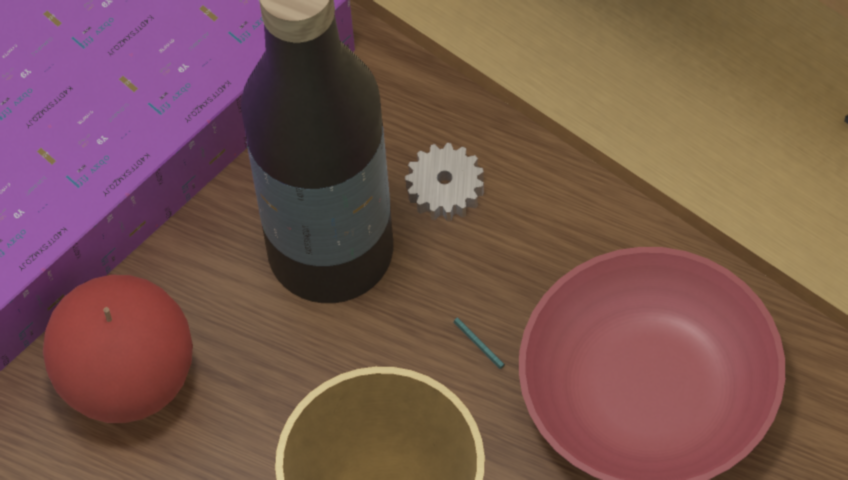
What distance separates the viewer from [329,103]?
4.003ft

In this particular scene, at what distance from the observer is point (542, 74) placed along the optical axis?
1399 millimetres

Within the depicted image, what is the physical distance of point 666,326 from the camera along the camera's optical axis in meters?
1.348

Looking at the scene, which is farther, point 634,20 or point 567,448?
point 634,20

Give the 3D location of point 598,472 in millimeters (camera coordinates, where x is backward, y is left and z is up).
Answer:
(-1293, -77, -103)

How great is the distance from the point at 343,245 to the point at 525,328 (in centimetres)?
9.2

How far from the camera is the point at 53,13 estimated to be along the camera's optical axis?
1.380m

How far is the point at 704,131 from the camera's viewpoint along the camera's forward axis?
1.382 meters

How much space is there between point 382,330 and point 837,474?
0.219 m

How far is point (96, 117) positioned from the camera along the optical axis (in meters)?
1.354

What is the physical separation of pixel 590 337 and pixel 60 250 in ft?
0.807

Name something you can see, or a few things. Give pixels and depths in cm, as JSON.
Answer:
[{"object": "bowl", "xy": [652, 366], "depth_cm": 133.9}, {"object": "bottle", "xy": [317, 156], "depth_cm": 123.8}]

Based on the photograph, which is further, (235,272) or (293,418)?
(235,272)

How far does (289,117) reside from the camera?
1.224 metres

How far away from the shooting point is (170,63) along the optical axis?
1.365 m

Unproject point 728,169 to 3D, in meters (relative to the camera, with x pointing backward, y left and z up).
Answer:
(-1.372, -0.143, 0.033)

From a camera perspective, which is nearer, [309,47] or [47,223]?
[309,47]

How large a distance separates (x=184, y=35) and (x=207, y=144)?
53 millimetres
